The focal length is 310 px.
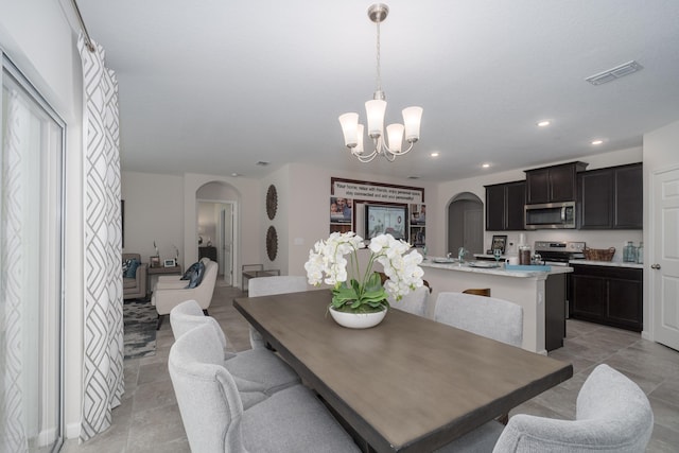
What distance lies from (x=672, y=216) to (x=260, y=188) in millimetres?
6526

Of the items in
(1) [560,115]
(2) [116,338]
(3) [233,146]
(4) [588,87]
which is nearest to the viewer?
(2) [116,338]

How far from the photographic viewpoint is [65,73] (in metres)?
1.78

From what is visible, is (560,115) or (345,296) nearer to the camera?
(345,296)

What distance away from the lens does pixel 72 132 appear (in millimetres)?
1946

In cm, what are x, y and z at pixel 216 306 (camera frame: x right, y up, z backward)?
(-208, -135, -530)

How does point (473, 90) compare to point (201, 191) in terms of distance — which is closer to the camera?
point (473, 90)

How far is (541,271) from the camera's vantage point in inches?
120

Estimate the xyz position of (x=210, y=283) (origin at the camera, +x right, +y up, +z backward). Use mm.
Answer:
(-1809, -804, -4387)

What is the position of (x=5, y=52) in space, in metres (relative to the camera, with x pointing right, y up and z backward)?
(-1.32, 0.69, -1.24)

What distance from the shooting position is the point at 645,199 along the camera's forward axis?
3.83 metres

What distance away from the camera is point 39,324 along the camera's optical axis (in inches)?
66.9

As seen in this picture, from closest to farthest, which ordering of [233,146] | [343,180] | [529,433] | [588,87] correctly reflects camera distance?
[529,433], [588,87], [233,146], [343,180]

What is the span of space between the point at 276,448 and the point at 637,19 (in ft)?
9.13

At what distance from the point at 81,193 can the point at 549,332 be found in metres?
4.26

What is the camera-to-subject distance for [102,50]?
6.46 ft

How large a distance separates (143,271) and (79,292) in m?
4.11

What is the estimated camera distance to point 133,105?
9.88ft

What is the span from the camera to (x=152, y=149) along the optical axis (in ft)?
14.9

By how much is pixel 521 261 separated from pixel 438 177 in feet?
11.2

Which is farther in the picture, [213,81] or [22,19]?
[213,81]

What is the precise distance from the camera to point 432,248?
23.7ft

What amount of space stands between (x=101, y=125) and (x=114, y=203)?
519 mm
